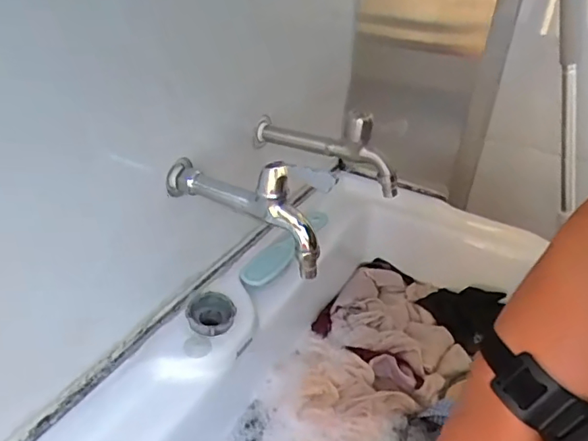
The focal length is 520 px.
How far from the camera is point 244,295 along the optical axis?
609mm

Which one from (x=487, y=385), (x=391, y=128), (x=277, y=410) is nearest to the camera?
(x=487, y=385)

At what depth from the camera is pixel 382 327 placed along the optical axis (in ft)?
2.374

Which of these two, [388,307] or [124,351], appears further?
[388,307]

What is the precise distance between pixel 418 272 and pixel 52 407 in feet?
1.864

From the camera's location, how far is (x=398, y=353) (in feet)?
2.285

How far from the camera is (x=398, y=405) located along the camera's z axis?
612 mm

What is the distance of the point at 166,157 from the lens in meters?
0.761

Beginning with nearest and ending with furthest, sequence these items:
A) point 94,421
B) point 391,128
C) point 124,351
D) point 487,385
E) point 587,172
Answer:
point 487,385
point 94,421
point 124,351
point 587,172
point 391,128

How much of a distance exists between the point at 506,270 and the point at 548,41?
40.3 centimetres

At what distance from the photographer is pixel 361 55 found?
0.975 meters

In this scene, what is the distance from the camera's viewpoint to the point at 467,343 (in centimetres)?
72.5

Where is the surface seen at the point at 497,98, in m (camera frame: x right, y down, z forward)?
(0.352, -0.212, 0.923)

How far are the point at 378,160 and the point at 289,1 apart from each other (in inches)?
19.29

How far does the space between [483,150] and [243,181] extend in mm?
520

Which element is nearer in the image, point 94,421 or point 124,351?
point 94,421

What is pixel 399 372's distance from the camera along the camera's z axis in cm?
67.3

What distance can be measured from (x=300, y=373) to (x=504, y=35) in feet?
2.073

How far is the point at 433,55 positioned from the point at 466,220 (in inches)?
17.71

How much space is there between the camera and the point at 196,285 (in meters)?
0.594

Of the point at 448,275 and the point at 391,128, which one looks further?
the point at 391,128

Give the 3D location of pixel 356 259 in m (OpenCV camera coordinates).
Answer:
(0.102, 0.064, 0.854)

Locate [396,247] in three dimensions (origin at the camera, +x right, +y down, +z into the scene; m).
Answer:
(0.163, 0.043, 0.837)
